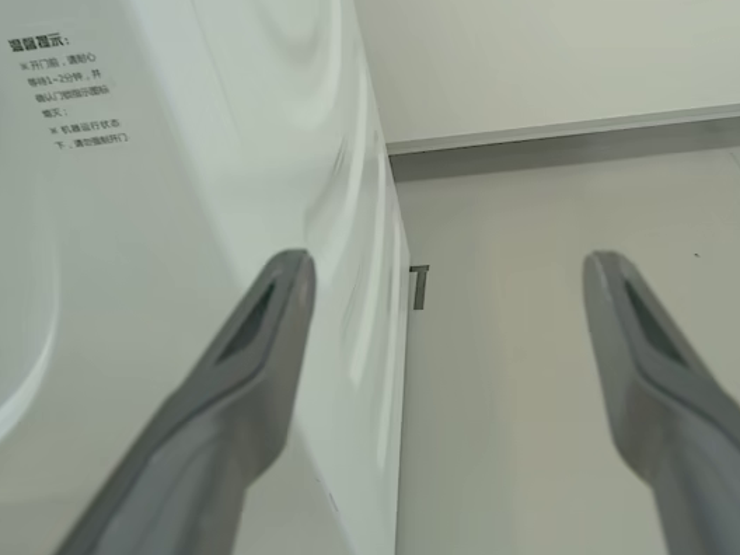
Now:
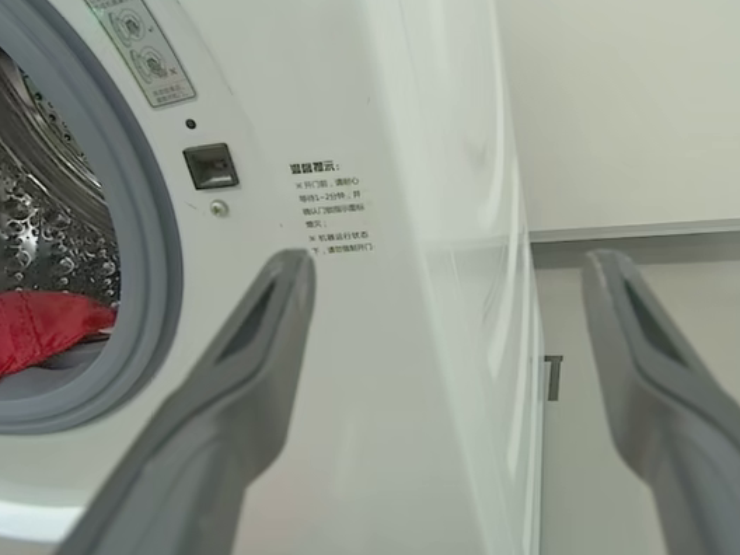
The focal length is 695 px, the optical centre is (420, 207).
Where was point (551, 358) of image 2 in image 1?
[417, 268]
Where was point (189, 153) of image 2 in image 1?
out of view
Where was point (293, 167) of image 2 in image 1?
[13, 43]
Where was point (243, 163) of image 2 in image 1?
out of view
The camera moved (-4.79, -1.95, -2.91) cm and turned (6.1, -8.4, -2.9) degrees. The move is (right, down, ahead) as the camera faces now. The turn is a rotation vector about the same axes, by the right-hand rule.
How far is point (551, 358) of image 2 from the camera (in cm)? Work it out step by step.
Match in image 1: (417, 268)
Lens distortion: small
With the camera's turn undone = (417, 268) rotated by (-6.1, 8.4, 2.9) degrees = (515, 347)
Disparity in x = 515 - 551 = -36 px
Pixels from centre = 515 - 420 = 95 px
Depth = (focal length * move right - pixels from centre * move ahead) / disparity = (695 * (-4.79) - 95 * (-2.91)) / (-36) = (-3329.05 - (-276.45)) / (-36) = -3052.6 / (-36) = 84.8 cm
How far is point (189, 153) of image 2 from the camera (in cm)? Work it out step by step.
Match in image 1: out of view, so can't triangulate
Depth by eye ≈ 30.8 cm
